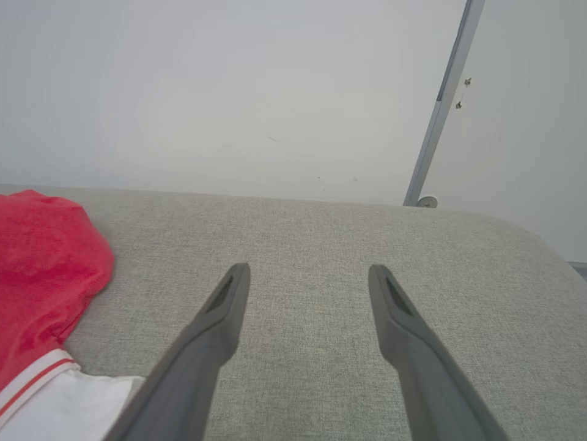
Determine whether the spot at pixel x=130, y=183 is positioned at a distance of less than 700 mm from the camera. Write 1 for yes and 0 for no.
1
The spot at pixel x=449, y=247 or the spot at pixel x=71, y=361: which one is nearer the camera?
The spot at pixel x=71, y=361.
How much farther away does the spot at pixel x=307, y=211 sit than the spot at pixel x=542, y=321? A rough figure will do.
112 mm.
